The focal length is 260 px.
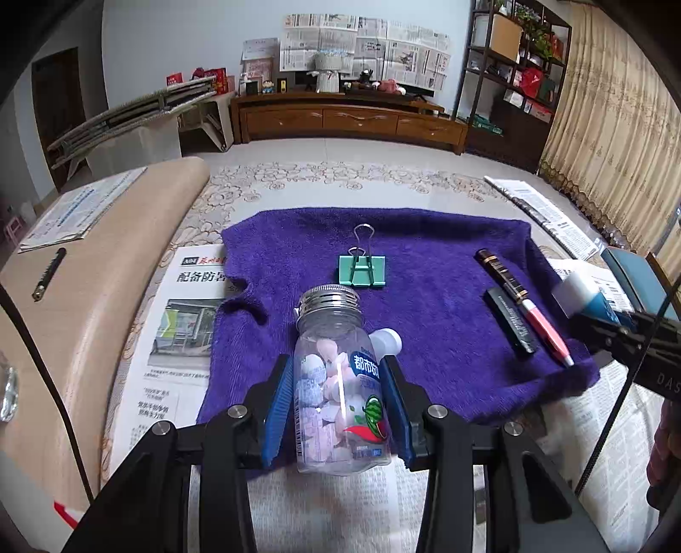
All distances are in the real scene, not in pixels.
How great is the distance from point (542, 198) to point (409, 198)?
1.401 ft

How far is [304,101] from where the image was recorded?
4.916 feet

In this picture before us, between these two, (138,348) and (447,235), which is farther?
(447,235)

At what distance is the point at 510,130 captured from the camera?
164.6cm

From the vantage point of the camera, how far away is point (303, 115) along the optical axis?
1.539 metres

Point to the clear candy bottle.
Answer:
(338, 383)

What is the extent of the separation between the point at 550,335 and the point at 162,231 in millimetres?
439

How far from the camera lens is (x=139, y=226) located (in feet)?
0.746

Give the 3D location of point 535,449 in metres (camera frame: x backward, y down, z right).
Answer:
(-0.050, 0.045, 0.058)

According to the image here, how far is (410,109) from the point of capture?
1.576 metres

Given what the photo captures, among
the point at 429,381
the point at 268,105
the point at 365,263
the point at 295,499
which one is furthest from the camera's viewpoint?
the point at 268,105

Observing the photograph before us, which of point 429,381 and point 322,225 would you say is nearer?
point 429,381

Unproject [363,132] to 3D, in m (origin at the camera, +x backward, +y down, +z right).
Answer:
(-1.683, -1.225, 0.202)

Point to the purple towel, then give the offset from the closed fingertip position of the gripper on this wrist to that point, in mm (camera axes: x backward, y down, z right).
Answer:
[426,306], offset (-92, -26, 80)

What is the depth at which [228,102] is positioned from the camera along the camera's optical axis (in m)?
1.377

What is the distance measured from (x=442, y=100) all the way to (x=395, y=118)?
0.654m

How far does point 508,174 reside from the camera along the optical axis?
1.736 m

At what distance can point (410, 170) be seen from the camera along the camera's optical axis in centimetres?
42.9

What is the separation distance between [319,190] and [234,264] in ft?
0.668
